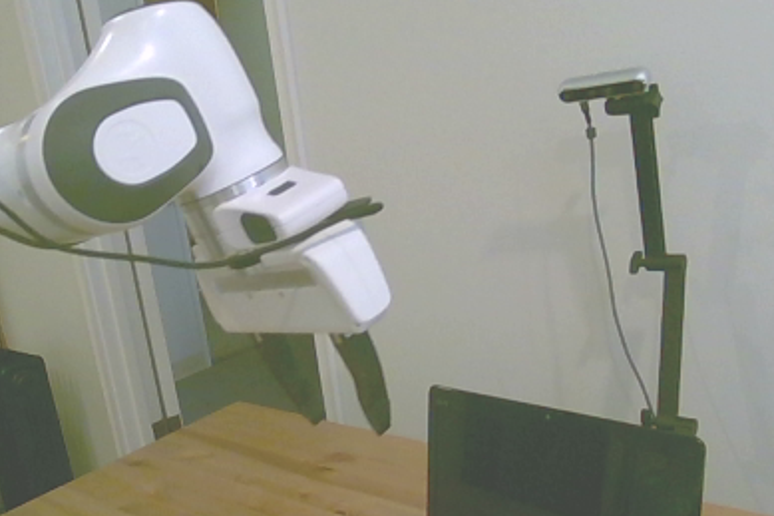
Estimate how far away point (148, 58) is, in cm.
51.6
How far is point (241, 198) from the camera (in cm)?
55.6
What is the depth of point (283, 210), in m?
0.529
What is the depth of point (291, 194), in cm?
54.6
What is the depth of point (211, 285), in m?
0.667
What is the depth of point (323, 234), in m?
0.540
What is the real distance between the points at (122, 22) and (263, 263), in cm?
19.0
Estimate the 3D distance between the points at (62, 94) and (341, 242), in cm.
19.9
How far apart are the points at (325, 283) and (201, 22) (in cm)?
19.7
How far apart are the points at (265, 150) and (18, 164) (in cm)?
16.5
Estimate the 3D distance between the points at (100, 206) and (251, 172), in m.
0.114
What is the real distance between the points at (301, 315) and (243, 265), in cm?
5.7
